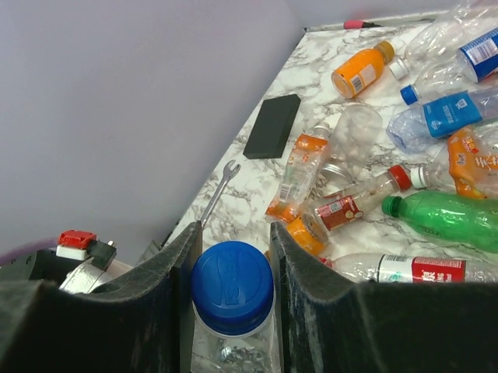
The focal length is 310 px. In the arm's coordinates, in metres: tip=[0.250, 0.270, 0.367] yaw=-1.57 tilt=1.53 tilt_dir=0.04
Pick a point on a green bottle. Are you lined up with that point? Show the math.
Green bottle: at (455, 217)
Spot straight below the gripper: (418, 339)
Gap right in the image ≈ 0.091 m
Gap up in the image ≈ 0.112 m
Image right, in the arm's axes = (cos(yaw), sin(yaw)) = (cos(-1.57), sin(-1.57)) = (0.001, -1.000)
Image up, in the arm's axes = (-sin(yaw), cos(yaw)) = (1.000, 0.001)
Move = gap right * image right + gap up * image up = 0.091 * (0.001, -1.000) + 0.112 * (1.000, 0.001) = (0.112, -0.091) m
New position = tip + move = (0.250, 0.270) + (0.112, -0.091) = (0.362, 0.179) m
Distance to move = sqrt(0.112^2 + (-0.091)^2) = 0.144 m
Lined up (within 0.02 m)? 0.144 >= 0.02, so no
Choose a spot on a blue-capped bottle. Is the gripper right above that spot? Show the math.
Blue-capped bottle: at (223, 299)
Spot straight below the gripper: (418, 339)
Gap right in the image ≈ 0.007 m (measured in the arm's xy plane; from this camera angle, the point appears left of the landing spot)
Gap up in the image ≈ -0.040 m (measured in the arm's xy plane; from this camera angle, the point appears above the landing spot)
Image right, in the arm's axes = (cos(yaw), sin(yaw)) = (cos(-1.57), sin(-1.57)) = (0.001, -1.000)
Image up, in the arm's axes = (-sin(yaw), cos(yaw)) = (1.000, 0.001)
Move = gap right * image right + gap up * image up = 0.007 * (0.001, -1.000) + (-0.040) * (1.000, 0.001) = (-0.040, -0.007) m
New position = tip + move = (0.250, 0.270) + (-0.040, -0.007) = (0.210, 0.263) m
Distance to move = sqrt((-0.040)^2 + (-0.007)^2) = 0.041 m
Lined up (within 0.02 m)? 0.041 >= 0.02, so no
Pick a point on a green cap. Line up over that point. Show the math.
Green cap: at (391, 202)
Spot straight below the gripper: (418, 339)
Gap right in the image ≈ 0.026 m (measured in the arm's xy plane; from this camera angle, the point appears left of the landing spot)
Gap up in the image ≈ 0.173 m
Image right, in the arm's axes = (cos(yaw), sin(yaw)) = (cos(-1.57), sin(-1.57)) = (0.001, -1.000)
Image up, in the arm's axes = (-sin(yaw), cos(yaw)) = (1.000, 0.001)
Move = gap right * image right + gap up * image up = 0.026 * (0.001, -1.000) + 0.173 * (1.000, 0.001) = (0.173, -0.026) m
New position = tip + move = (0.250, 0.270) + (0.173, -0.026) = (0.423, 0.244) m
Distance to move = sqrt(0.173^2 + (-0.026)^2) = 0.175 m
Lined up already (within 0.02 m)? 0.175 >= 0.02, so no
